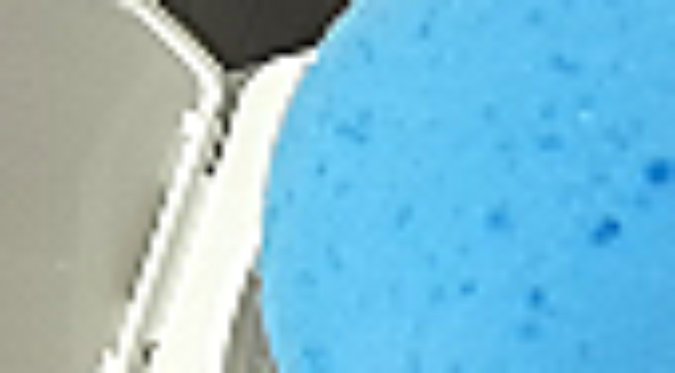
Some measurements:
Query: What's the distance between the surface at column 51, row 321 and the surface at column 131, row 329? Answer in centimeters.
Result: About 5.5 cm
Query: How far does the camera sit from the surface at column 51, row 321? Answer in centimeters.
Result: About 52.4 cm
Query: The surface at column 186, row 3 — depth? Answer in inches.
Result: About 30.7 in
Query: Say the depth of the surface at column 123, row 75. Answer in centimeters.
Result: About 49.5 cm
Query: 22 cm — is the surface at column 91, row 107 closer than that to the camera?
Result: No
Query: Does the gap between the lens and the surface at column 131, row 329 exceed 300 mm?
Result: Yes
